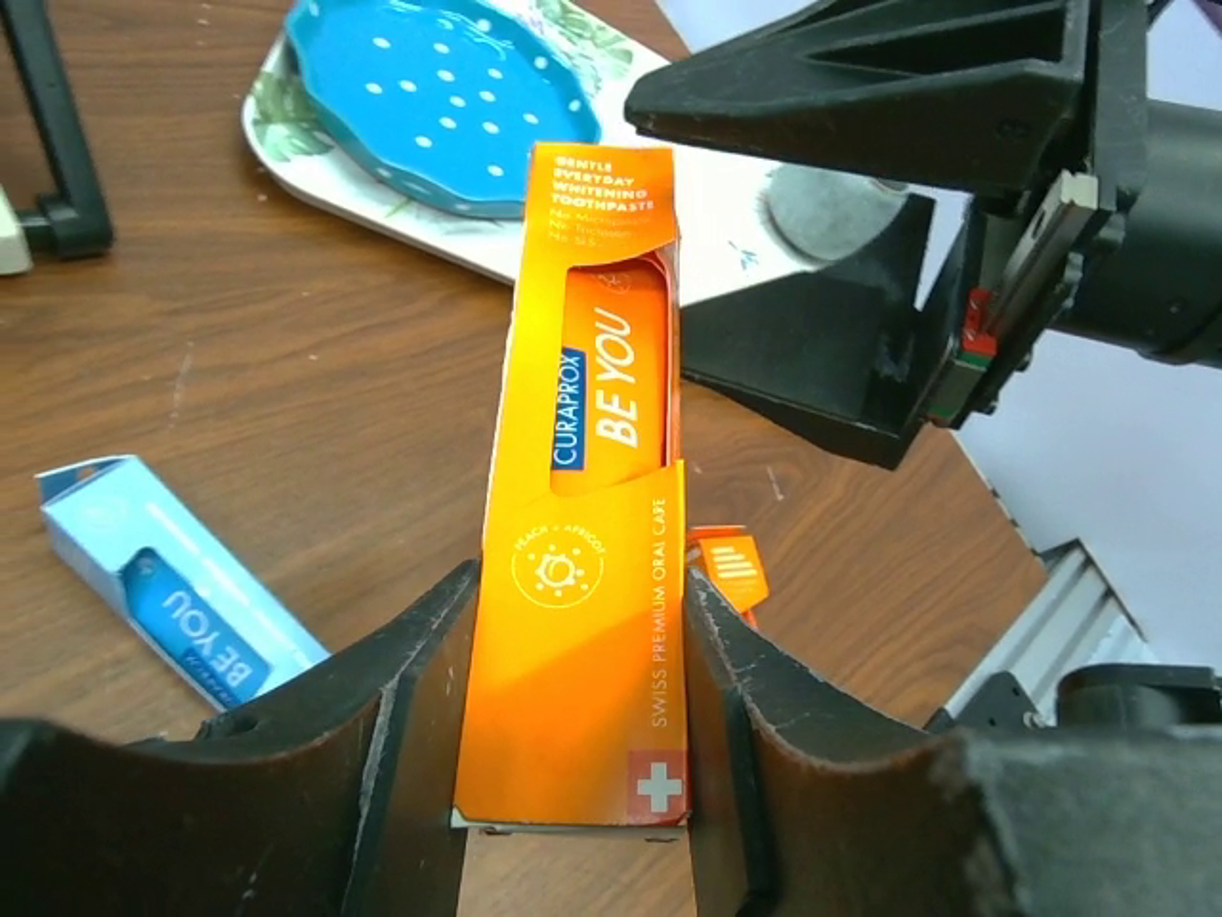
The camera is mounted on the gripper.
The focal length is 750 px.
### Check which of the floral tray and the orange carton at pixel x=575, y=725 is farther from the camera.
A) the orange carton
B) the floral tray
B)

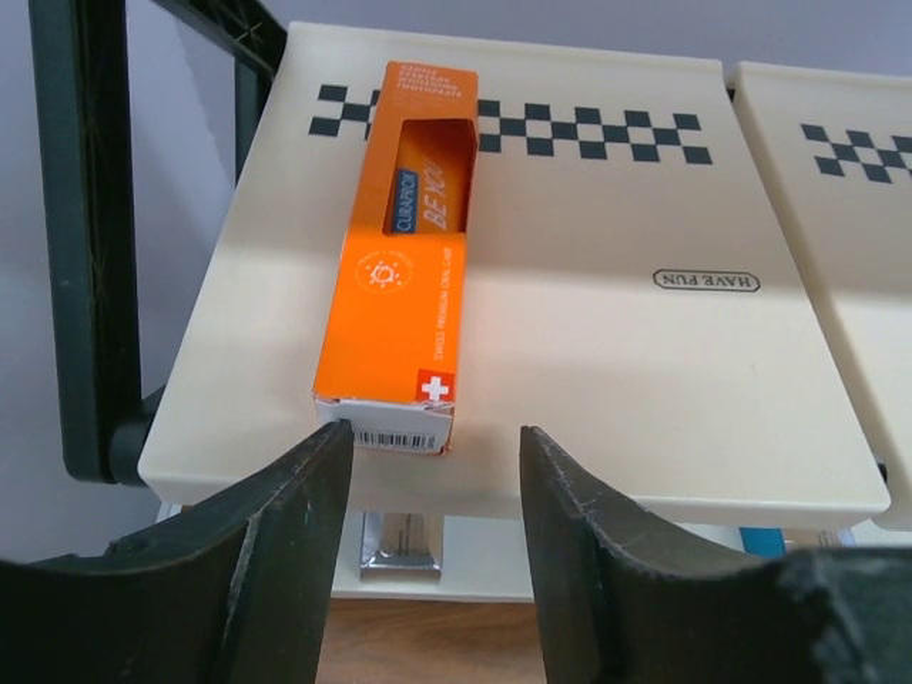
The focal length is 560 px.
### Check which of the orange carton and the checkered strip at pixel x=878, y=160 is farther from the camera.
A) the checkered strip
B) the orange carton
A)

